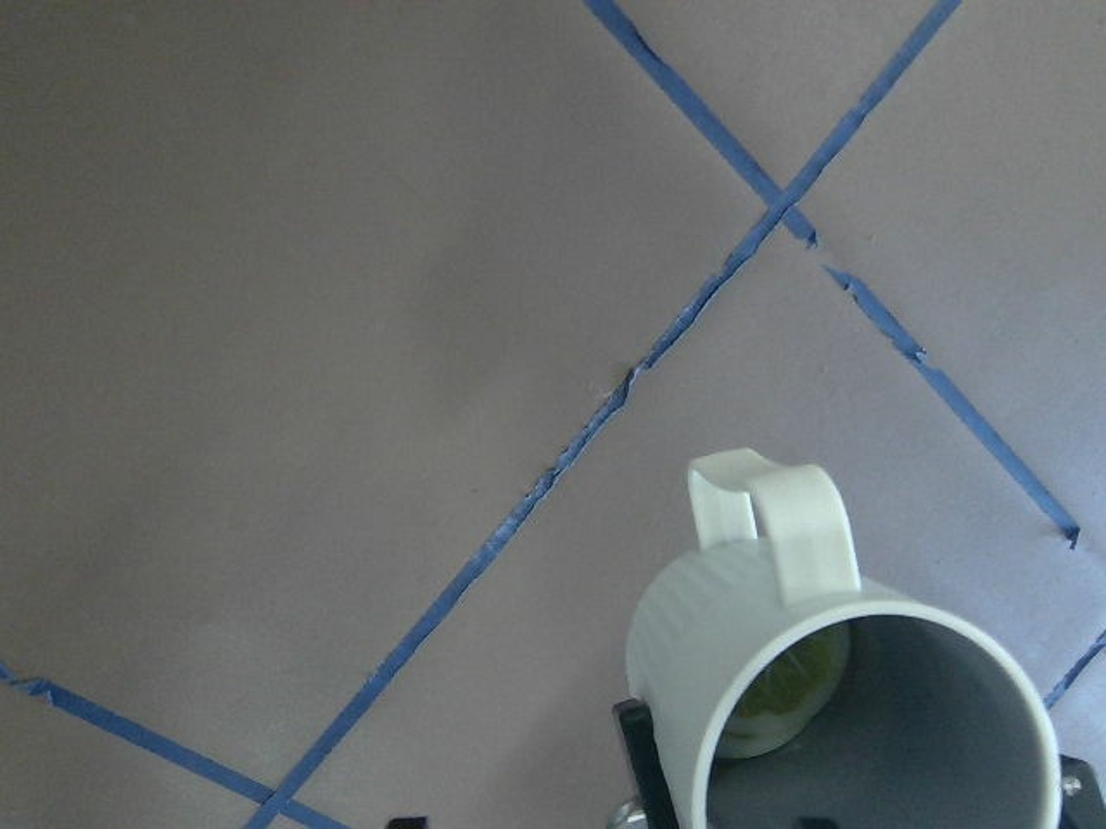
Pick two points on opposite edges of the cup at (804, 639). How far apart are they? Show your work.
Real size: about 8.7 cm
Opposite edges: (629, 639), (992, 639)
Apparent size = 992 - 629 = 363 px
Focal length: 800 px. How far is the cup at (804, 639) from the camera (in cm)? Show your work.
Distance = focal length * real size / apparent size = 800 * 8.7 / 363 = 19.2 cm
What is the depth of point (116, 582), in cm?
36.5
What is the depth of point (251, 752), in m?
0.404
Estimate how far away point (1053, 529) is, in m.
0.501
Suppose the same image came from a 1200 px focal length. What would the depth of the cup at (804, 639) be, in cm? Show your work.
Distance = focal length * real size / apparent size = 1200 * 8.7 / 363 = 28.8 cm
